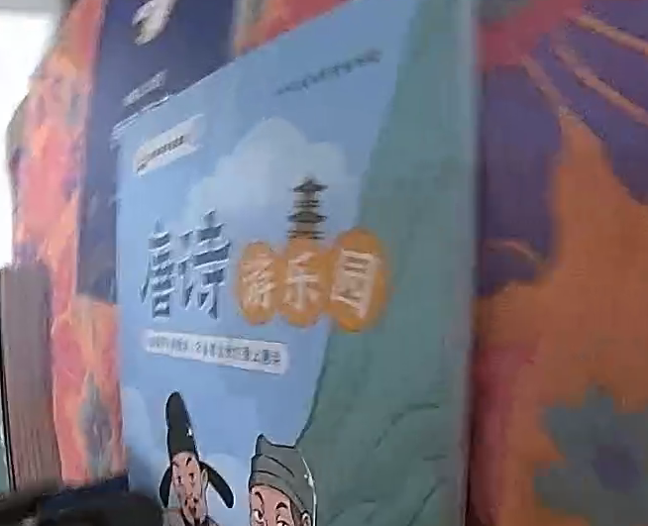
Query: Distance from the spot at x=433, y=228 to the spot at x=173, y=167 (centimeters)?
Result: ~12.9 cm
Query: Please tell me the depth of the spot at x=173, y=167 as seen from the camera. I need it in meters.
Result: About 0.222 m.
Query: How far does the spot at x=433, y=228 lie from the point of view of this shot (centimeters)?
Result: About 12.2 cm.
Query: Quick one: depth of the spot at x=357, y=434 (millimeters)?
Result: Close to 134 mm.
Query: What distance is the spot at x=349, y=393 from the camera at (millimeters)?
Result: Roughly 137 mm.
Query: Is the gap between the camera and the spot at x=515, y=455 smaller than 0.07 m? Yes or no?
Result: no
